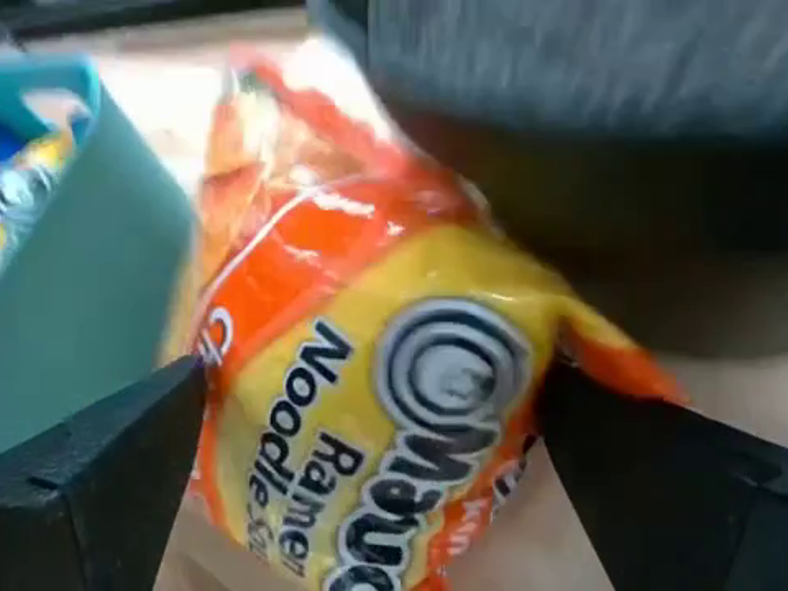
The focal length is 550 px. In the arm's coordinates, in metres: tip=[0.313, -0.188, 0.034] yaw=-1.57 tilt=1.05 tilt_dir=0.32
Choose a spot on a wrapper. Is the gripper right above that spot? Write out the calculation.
Wrapper: pixel (301, 261)
Where the gripper would land: (387, 388)
Offset right in the image ~ -0.002 m
Offset up in the image ~ 0.011 m
Image right, in the arm's axes = (cos(yaw), sin(yaw)) = (cos(-1.57), sin(-1.57)) = (0.001, -1.000)
Image up, in the arm's axes = (-sin(yaw), cos(yaw)) = (1.000, 0.001)
Move = offset right * image right + offset up * image up = -0.002 * (0.001, -1.000) + 0.011 * (1.000, 0.001) = (0.011, 0.002) m
Target = tip + move = (0.313, -0.188) + (0.011, 0.002) = (0.324, -0.186) m
Length of the move = sqrt(0.011**2 + 0.002**2) = 0.011 m
Lined up (within 0.02 m)? 0.011 < 0.02, so yes
